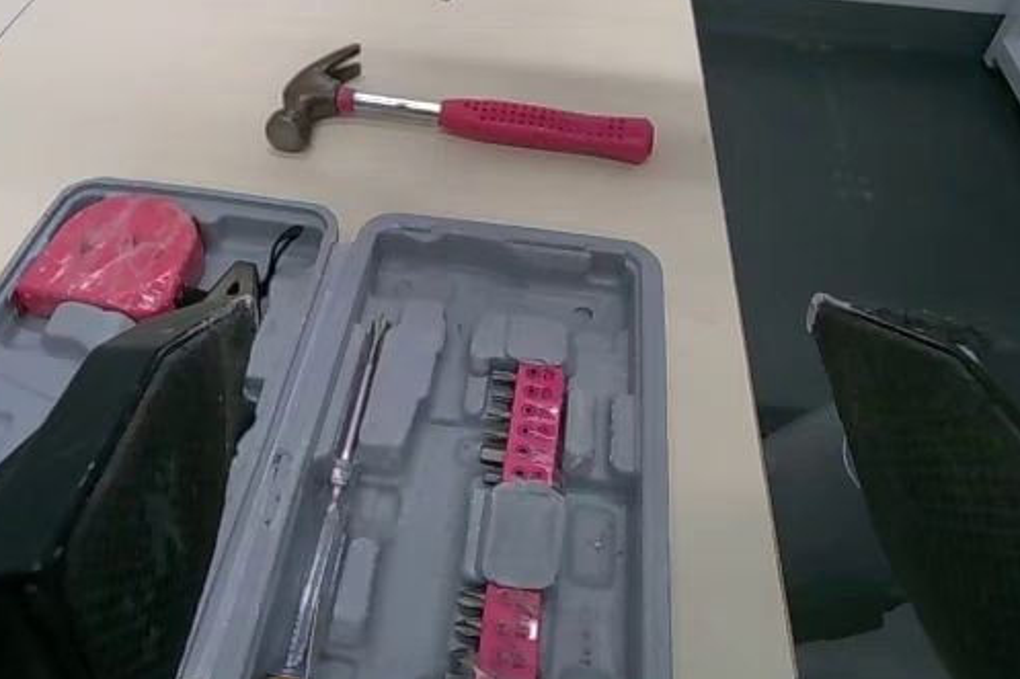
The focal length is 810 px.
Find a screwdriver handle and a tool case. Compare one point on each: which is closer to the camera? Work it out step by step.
Screwdriver handle: pixel (512, 124), depth ~ 38.6 cm
Tool case: pixel (475, 298), depth ~ 31.8 cm
Comparison: 31.8 < 38.6
Closer to the camera: tool case
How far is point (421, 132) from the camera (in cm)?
39.7
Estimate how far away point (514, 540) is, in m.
0.24
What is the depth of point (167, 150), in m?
0.38
